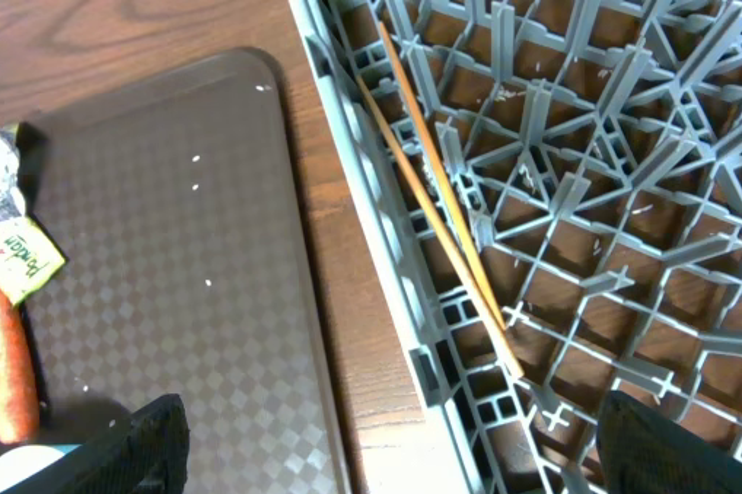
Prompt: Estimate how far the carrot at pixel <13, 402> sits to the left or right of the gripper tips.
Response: left: 12.0 inches

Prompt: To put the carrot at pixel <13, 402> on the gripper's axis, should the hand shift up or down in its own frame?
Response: down

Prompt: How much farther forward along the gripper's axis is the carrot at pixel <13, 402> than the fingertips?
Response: 8.5 inches

